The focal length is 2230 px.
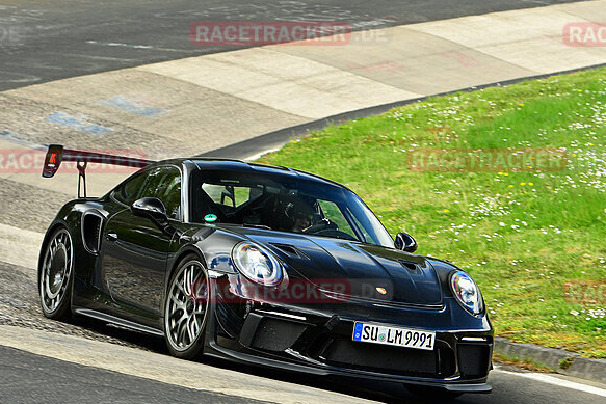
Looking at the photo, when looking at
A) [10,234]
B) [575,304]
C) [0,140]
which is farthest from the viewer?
[0,140]

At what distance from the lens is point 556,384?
15056 mm

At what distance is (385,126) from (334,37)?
1042 cm

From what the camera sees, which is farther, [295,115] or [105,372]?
[295,115]

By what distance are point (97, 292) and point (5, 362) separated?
434 cm

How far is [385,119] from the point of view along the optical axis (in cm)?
3297

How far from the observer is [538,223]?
22.9 metres

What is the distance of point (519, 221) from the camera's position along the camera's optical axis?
23184 mm

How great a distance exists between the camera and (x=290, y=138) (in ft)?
106

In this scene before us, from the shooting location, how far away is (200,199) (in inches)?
605

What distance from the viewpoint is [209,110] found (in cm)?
3439

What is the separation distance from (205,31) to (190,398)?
104 feet

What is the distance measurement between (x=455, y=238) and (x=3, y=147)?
8551mm

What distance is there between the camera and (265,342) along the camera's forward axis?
41.9 feet

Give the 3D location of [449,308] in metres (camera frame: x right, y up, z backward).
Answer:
(0.89, -0.65, -13.55)

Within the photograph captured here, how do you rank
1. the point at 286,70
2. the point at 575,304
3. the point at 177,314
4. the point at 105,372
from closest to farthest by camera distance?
the point at 105,372 → the point at 177,314 → the point at 575,304 → the point at 286,70

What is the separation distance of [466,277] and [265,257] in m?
1.69

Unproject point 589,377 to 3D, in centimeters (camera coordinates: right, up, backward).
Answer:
(199, -122, -1545)

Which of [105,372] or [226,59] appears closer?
[105,372]

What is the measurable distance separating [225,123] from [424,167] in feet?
19.1

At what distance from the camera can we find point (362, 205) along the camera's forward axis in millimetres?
16471

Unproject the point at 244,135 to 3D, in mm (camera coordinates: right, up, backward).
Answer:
(-849, 970, -32491)

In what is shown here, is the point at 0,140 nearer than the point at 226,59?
Yes
